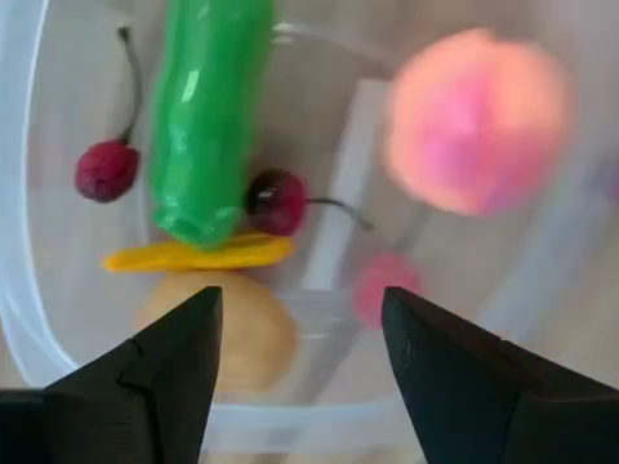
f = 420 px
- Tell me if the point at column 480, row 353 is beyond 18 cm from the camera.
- nope
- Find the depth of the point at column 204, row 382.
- 8.5 cm
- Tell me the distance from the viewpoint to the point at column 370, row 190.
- 16.2 cm
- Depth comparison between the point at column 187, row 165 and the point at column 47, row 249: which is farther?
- the point at column 47, row 249
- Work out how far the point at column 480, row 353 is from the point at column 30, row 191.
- 14.5 cm
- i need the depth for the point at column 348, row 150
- 15.3 cm
